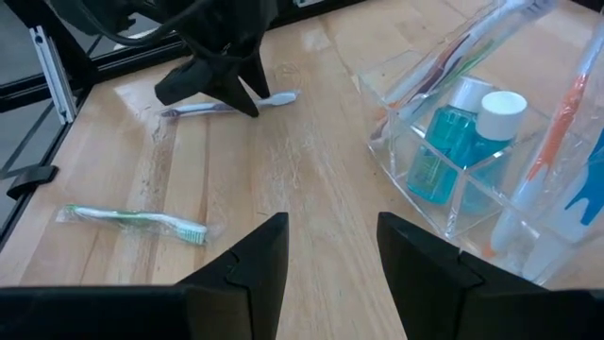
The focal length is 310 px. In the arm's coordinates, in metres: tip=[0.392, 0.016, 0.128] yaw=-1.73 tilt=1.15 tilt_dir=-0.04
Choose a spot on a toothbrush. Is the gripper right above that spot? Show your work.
Toothbrush: at (281, 98)
Where the gripper would land: (366, 333)
Gap right in the image ≈ -0.067 m
Gap up in the image ≈ 0.267 m
Image right, in the arm's axes = (cos(yaw), sin(yaw)) = (cos(-1.73), sin(-1.73)) = (-0.159, -0.987)
Image up, in the arm's axes = (-sin(yaw), cos(yaw)) = (0.987, -0.159)
Move = gap right * image right + gap up * image up = -0.067 * (-0.159, -0.987) + 0.267 * (0.987, -0.159) = (0.274, 0.024) m
Target = tip + move = (0.392, 0.016) + (0.274, 0.024) = (0.666, 0.040) m
Distance to move = sqrt(0.274^2 + 0.024^2) = 0.275 m
Lined up (within 0.02 m)? 0.275 >= 0.02, so no
